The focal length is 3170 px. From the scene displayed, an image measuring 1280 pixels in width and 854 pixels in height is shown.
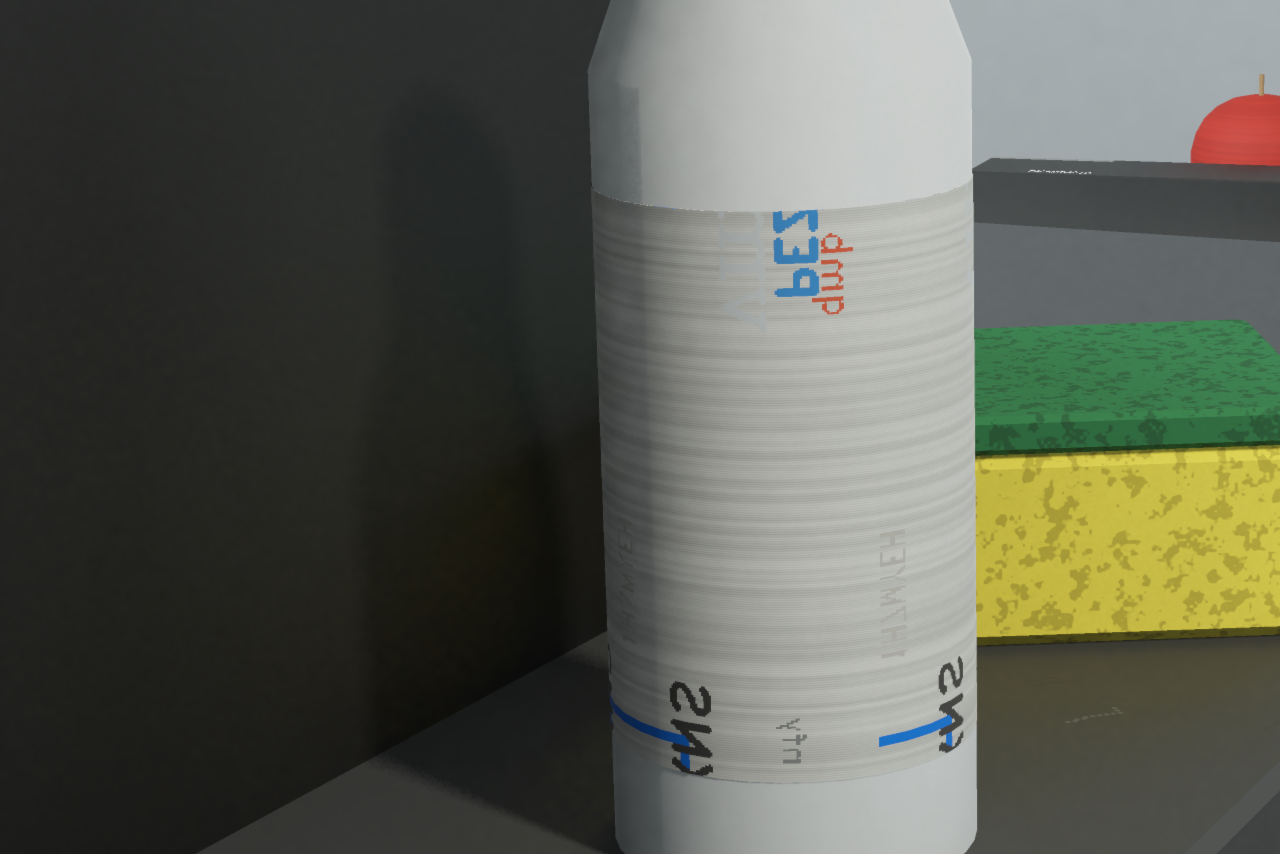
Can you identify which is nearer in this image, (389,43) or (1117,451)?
(389,43)

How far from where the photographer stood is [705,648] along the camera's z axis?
15.24 inches

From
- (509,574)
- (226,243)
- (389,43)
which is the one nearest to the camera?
(226,243)

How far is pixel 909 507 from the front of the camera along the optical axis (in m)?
0.385

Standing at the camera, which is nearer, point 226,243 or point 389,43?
point 226,243

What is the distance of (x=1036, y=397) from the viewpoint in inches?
19.21

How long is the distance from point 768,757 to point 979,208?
3.780ft

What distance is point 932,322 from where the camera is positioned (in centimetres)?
38.2

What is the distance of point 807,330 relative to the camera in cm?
37.5

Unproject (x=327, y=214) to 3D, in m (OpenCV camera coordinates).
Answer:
(-0.042, -0.028, 0.425)

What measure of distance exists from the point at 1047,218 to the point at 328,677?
43.63 inches

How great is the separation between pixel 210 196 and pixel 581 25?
3.63 inches

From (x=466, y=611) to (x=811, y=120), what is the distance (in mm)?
123

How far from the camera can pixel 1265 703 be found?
1.497ft

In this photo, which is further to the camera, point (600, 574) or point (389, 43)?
point (600, 574)

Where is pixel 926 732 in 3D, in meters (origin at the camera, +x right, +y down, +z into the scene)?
(0.036, 0.038, 0.393)

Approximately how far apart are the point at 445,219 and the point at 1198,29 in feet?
11.702

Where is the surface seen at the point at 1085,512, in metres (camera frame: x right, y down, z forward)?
(0.067, 0.013, 0.480)

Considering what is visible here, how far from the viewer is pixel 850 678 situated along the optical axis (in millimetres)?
386

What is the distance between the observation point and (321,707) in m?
0.434

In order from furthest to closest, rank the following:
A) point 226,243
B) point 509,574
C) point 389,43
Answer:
point 509,574 → point 389,43 → point 226,243

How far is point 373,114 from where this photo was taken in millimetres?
432

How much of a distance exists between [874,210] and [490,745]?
0.377ft
